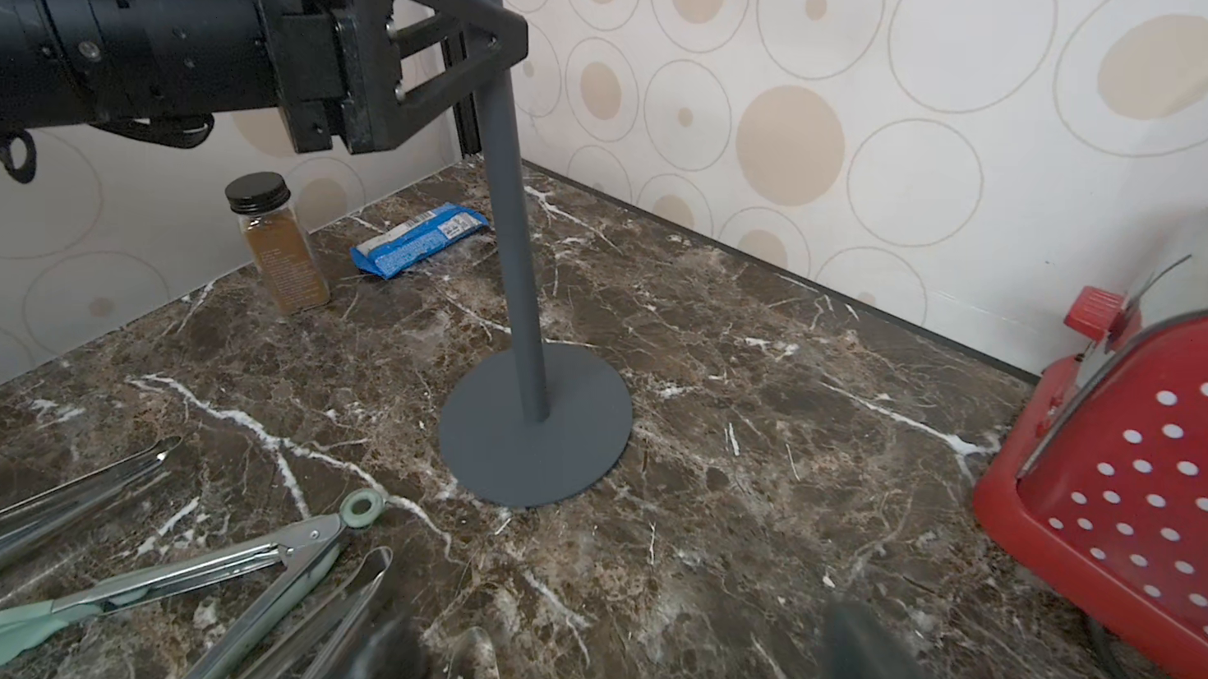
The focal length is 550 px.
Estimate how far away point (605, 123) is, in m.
0.633
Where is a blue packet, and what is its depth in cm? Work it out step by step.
Pixel: (435, 229)
Endpoints: (359, 268), (476, 212)
Size in the image = √((476 − 359)² + (268 − 212)²) = 130 px
Real size ≈ 12.7 cm
Distance from the camera = focal length × real size / size in the image = 550 × 12.7 / 130 = 53.7 cm
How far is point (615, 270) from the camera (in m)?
0.535
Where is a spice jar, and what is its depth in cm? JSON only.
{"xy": [259, 191], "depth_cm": 42.8}
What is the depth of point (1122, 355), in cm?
25.7
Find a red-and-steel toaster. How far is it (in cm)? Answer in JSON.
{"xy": [1196, 482], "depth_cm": 24.0}
